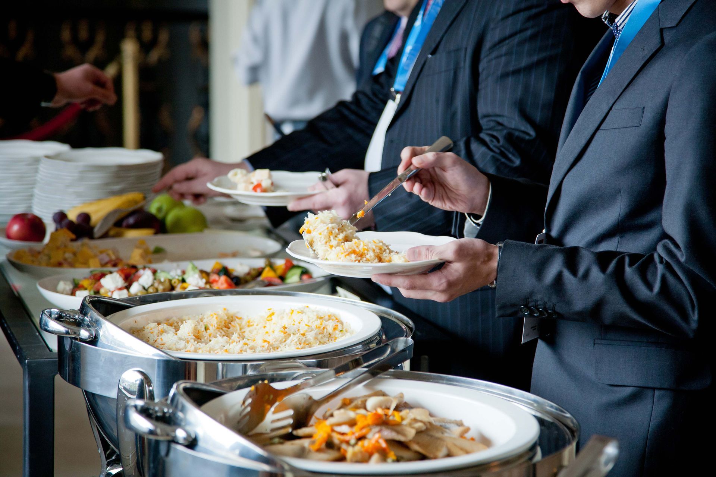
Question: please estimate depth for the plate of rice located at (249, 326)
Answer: 143.1 centimeters

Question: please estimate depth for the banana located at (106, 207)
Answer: 221.1 centimeters

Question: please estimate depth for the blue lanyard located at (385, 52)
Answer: 254.2 centimeters

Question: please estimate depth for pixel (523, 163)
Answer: 179.3 centimeters

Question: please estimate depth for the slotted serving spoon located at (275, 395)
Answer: 114.4 centimeters

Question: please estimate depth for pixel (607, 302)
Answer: 137.6 centimeters

